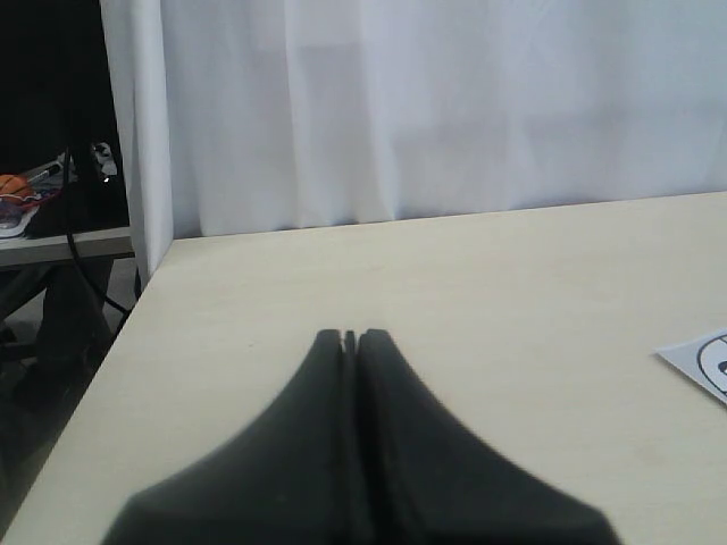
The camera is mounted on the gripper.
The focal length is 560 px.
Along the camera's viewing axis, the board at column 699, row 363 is 41.0 cm out.
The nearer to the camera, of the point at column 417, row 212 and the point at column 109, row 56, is the point at column 109, row 56.
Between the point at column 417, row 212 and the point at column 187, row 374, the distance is 35.3 cm.
